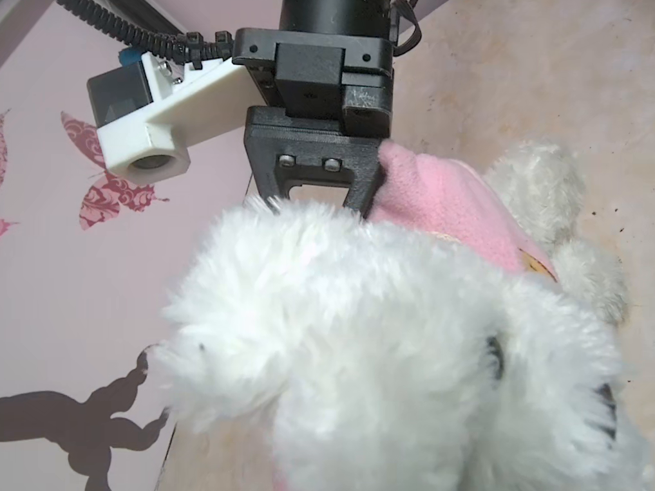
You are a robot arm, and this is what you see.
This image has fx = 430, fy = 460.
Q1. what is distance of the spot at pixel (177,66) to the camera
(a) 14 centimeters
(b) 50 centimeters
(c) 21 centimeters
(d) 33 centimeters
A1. (c) 21 centimeters

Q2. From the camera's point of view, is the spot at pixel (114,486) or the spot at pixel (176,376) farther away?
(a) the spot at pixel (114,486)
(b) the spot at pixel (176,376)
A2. (a) the spot at pixel (114,486)

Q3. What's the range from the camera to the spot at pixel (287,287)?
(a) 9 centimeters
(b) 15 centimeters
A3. (a) 9 centimeters

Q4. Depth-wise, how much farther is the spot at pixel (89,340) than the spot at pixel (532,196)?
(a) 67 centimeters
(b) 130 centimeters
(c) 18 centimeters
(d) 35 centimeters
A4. (d) 35 centimeters

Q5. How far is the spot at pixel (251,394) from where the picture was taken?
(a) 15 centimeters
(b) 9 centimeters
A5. (b) 9 centimeters

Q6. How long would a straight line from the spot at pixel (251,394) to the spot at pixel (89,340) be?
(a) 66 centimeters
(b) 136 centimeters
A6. (a) 66 centimeters

